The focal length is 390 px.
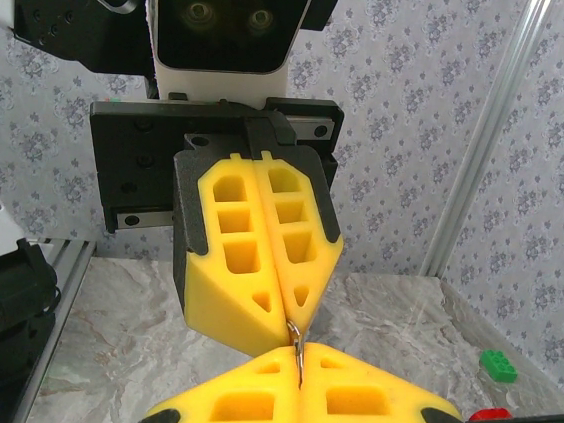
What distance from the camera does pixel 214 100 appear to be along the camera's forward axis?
0.527 ft

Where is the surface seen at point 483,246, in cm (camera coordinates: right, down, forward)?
(41.9, 7.3, 79.4)

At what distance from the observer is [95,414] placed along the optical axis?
39.8 centimetres

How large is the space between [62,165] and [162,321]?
314mm

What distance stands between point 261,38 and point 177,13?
0.027 m

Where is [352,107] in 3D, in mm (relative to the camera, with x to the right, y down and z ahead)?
(132, -194, 727)

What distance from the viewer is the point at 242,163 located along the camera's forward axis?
135mm

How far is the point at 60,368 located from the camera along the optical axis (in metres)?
0.443

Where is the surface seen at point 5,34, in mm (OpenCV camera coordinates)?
(-390, -250, 564)

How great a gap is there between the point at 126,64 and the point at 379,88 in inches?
22.99

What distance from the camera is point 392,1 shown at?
0.669m

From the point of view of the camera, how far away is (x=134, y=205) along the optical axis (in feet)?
0.527

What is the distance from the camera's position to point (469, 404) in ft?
1.683

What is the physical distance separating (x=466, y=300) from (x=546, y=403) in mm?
287

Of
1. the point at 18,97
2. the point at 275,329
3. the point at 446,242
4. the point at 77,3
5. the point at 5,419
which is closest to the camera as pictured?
the point at 275,329

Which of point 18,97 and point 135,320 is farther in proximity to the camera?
point 18,97

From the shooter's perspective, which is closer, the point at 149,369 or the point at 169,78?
the point at 169,78

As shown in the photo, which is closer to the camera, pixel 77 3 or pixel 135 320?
pixel 77 3

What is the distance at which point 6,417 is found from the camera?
376 mm

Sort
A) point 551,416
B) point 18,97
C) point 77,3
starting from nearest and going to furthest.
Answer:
point 77,3, point 551,416, point 18,97

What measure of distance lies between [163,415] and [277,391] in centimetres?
2.0

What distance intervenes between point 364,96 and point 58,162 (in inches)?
21.22

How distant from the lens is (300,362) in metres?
0.081
